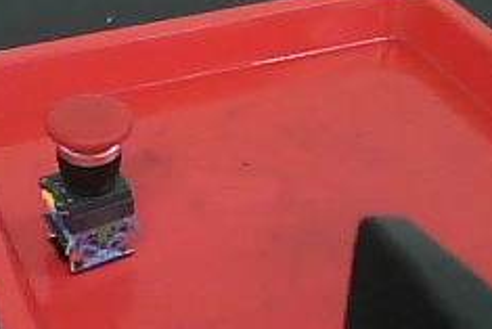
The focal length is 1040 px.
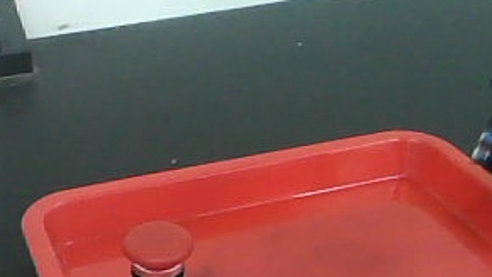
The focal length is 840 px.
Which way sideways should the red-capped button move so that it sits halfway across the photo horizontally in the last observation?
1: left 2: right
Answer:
2
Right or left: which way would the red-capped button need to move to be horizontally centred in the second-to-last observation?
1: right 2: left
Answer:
1
